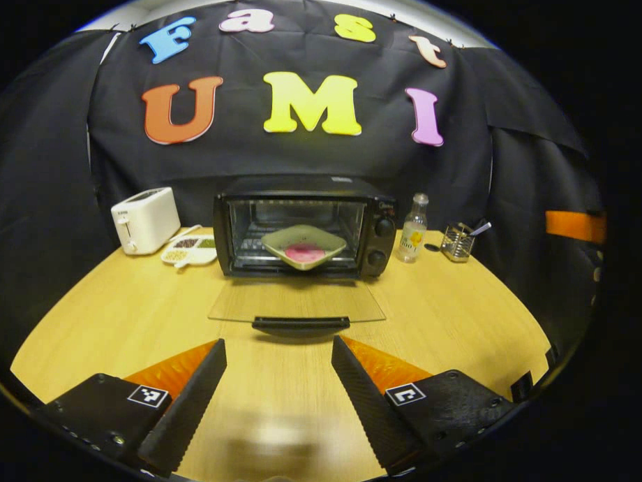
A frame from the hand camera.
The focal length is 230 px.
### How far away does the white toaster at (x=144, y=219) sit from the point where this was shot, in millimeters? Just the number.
435

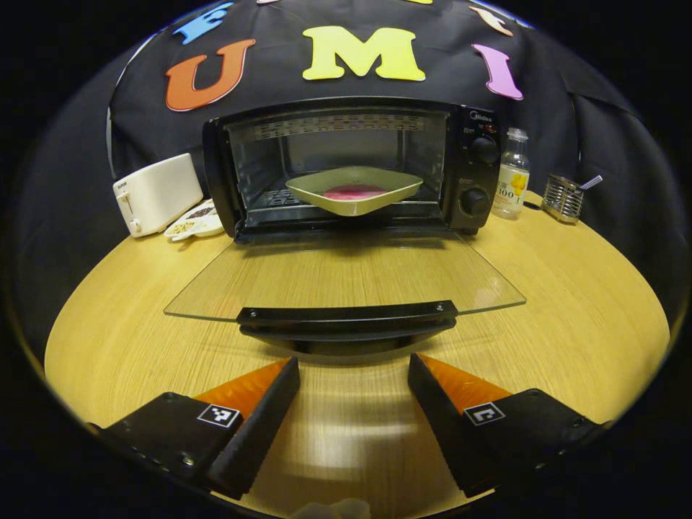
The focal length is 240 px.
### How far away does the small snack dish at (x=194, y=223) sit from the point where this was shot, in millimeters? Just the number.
360

